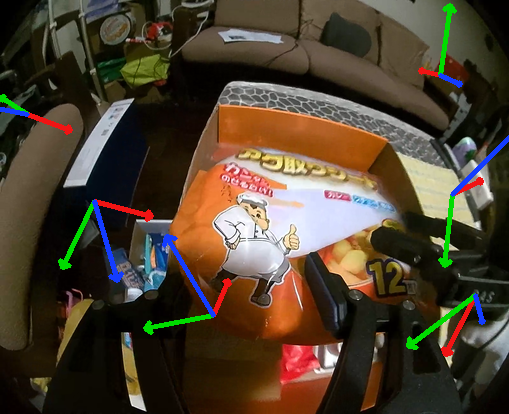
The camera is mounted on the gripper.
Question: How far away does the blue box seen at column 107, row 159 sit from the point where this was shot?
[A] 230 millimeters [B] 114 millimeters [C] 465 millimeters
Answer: C

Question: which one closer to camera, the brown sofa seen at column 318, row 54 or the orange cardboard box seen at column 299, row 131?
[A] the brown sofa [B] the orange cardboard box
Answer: B

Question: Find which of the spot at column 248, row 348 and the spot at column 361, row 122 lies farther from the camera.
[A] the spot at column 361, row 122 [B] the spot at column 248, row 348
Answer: A

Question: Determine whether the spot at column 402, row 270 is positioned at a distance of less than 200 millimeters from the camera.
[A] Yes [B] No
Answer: A

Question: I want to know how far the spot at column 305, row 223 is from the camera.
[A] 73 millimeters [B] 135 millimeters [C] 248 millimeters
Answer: B

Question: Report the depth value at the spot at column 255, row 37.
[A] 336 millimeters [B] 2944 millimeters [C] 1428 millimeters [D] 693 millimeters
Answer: D

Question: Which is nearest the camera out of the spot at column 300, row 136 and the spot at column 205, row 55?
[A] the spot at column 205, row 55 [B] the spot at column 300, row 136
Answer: B

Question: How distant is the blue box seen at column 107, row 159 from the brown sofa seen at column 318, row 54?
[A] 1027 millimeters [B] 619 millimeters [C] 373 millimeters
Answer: A

